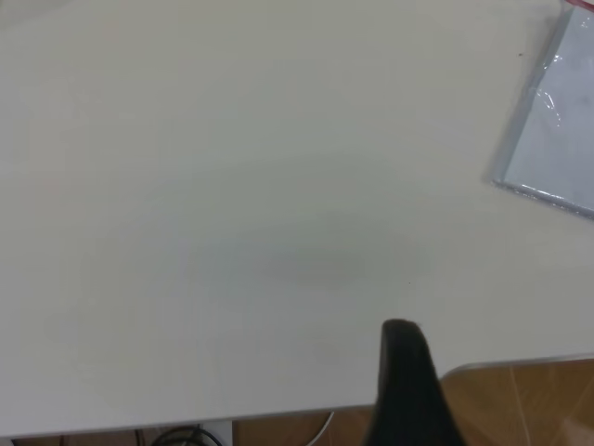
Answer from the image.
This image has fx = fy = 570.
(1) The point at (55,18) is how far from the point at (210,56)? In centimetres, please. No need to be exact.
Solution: roughly 19 centimetres
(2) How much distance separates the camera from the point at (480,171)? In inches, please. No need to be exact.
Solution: roughly 21 inches
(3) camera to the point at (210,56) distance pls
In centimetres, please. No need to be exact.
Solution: roughly 60 centimetres
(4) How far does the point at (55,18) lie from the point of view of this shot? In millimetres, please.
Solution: roughly 632 millimetres
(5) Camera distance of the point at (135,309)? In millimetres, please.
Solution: roughly 479 millimetres
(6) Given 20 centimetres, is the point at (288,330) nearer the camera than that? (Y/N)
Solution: N
